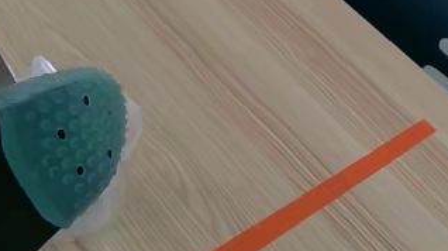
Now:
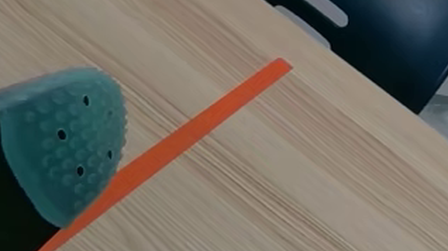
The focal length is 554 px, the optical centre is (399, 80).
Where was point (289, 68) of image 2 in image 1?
[432, 130]
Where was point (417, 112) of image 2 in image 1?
out of view
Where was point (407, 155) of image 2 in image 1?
out of view
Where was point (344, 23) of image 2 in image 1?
out of view
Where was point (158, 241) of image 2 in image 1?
out of view
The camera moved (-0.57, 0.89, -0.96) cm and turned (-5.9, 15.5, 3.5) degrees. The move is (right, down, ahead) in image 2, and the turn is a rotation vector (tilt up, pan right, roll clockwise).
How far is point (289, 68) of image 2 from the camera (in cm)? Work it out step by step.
Match in image 1: (432, 130)
Lens distortion: small
With the camera's turn undone = (432, 130) rotated by (5.9, -15.5, -3.5) degrees = (282, 75)
Disparity in x = 282 - 289 = -7 px, too small to triangulate
Depth by eye ≈ 59.2 cm
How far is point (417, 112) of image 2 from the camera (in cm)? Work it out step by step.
Match in image 1: out of view, so can't triangulate
Depth by eye ≈ 75.7 cm
